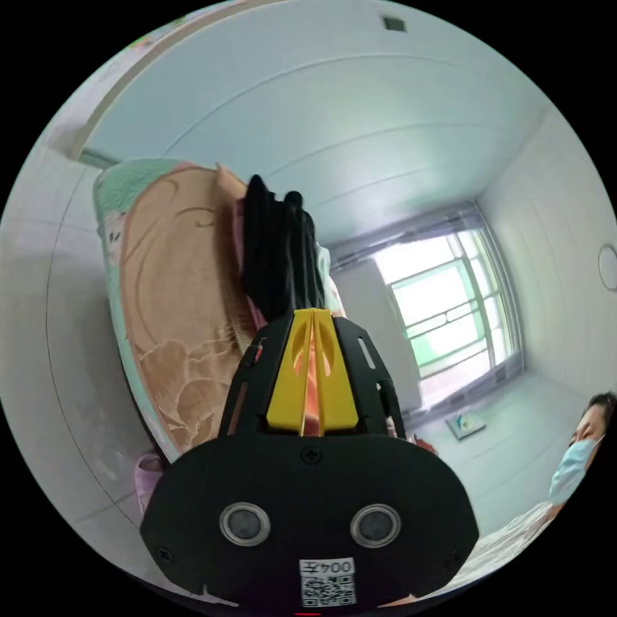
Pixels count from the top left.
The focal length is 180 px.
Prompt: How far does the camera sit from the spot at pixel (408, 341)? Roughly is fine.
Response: Approximately 2.4 meters

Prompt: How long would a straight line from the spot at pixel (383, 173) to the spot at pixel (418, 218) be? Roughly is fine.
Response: Approximately 1.4 meters

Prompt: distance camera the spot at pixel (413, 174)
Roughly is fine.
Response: Approximately 1.3 meters

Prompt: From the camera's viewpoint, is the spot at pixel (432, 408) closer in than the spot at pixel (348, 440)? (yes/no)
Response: No

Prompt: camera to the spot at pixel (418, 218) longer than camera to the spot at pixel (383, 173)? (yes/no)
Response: Yes

